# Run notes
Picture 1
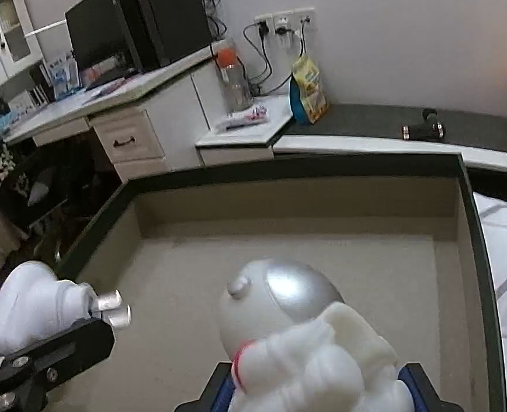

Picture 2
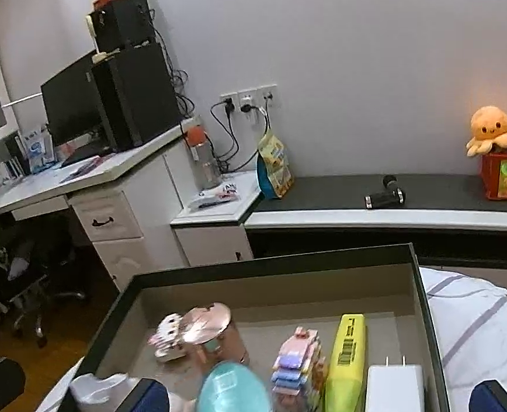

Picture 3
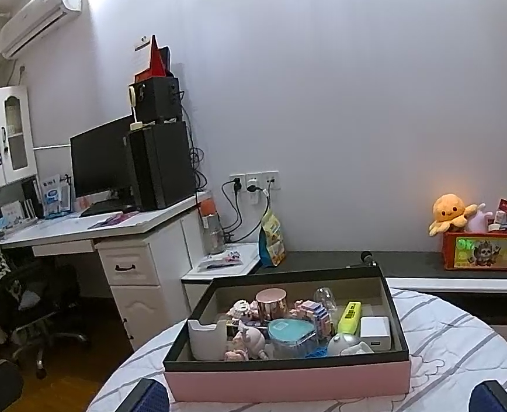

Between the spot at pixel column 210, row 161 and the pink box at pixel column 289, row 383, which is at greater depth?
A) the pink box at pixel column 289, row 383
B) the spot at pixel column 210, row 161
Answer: B
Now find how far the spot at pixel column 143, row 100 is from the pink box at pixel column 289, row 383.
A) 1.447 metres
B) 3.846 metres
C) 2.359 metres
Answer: A
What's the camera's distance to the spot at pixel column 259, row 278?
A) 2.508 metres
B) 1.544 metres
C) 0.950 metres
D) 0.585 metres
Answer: D
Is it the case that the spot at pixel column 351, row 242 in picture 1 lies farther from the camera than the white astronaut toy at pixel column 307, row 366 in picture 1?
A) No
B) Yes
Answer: B
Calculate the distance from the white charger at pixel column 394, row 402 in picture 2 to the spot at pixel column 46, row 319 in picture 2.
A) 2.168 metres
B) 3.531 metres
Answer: A
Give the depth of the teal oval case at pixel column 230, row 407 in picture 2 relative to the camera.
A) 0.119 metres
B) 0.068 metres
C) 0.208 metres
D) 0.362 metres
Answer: C
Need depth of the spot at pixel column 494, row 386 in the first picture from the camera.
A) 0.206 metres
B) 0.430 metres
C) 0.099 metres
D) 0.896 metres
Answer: C
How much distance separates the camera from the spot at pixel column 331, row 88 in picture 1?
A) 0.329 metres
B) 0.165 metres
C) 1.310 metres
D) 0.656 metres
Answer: C
